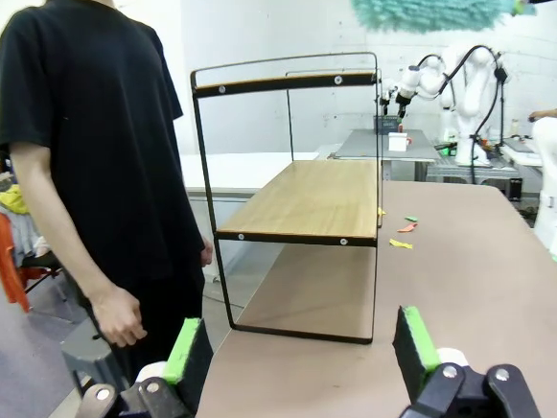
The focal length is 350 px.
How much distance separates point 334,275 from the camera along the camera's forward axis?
1.994 feet

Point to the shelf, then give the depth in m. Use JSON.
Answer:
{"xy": [302, 198], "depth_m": 0.521}

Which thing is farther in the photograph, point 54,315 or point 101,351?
point 54,315

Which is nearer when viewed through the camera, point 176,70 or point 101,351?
point 101,351

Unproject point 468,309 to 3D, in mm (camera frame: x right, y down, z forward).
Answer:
(297, 155, 471)

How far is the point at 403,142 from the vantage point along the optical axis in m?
1.933

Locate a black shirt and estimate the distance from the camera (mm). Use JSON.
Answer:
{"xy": [91, 127], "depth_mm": 540}

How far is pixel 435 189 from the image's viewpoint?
1.010 metres

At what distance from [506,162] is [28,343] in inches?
122.73

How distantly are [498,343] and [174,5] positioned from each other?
2.139m

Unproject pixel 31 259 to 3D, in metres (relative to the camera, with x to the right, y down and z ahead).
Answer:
(-1.457, 0.288, 1.665)

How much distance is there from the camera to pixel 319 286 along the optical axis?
58.1 cm

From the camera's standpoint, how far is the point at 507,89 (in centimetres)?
267.7

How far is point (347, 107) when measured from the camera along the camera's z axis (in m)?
3.394

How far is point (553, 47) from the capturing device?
231.8 cm

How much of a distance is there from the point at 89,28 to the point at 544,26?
3709 millimetres

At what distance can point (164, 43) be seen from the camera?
1.835 metres

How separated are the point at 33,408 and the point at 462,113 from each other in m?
2.697

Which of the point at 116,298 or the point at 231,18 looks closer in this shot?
the point at 116,298
